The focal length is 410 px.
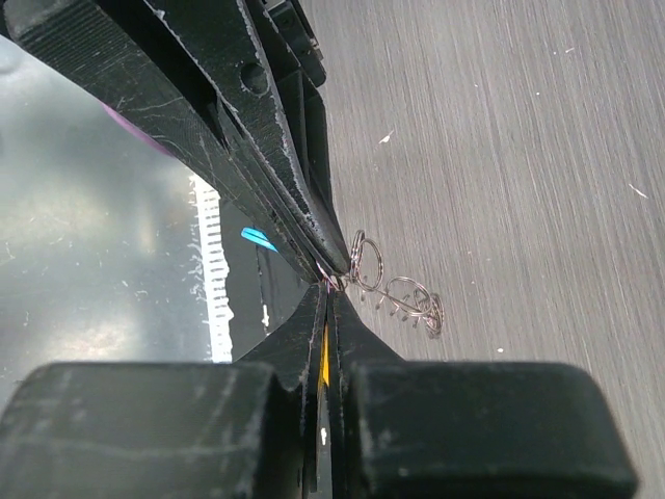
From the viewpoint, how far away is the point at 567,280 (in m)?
0.450

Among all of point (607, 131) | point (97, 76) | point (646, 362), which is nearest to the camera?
point (97, 76)

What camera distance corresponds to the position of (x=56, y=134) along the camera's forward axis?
0.528 metres

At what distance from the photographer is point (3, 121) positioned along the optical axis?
538 millimetres

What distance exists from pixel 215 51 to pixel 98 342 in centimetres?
48.8

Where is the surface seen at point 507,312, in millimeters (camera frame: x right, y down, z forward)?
(194, 71, 452)

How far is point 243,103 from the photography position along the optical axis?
0.119 meters

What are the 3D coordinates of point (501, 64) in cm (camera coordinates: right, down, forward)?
(20.2, -22.2, 48.6)

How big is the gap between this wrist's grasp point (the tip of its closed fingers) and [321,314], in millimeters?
37

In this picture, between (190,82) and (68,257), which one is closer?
(190,82)

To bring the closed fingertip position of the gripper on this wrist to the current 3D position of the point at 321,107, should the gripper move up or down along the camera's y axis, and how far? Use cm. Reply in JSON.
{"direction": "up", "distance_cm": 7.9}

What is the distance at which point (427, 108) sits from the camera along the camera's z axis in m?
0.488

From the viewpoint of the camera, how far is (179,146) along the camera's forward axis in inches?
4.89

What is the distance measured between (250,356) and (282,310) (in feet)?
1.289

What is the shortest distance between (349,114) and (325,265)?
0.382m

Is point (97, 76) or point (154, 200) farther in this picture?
point (154, 200)

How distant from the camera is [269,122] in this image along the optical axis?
0.123 m

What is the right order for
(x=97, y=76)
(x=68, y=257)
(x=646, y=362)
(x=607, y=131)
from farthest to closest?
(x=68, y=257), (x=607, y=131), (x=646, y=362), (x=97, y=76)

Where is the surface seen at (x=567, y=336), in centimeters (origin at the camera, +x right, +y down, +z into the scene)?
(25.7, 9.6, 44.3)

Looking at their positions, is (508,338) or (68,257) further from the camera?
(68,257)

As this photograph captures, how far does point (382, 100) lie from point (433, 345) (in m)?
0.297

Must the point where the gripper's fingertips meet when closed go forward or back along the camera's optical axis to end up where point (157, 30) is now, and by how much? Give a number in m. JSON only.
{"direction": "back", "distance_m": 0.043}

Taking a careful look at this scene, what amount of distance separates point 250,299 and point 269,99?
1.250 feet

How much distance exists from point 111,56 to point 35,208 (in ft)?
1.738

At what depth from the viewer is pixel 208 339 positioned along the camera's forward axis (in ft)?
1.567

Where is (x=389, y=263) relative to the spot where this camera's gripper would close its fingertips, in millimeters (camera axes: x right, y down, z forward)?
(66, -1, 321)

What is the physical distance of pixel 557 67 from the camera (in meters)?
0.480
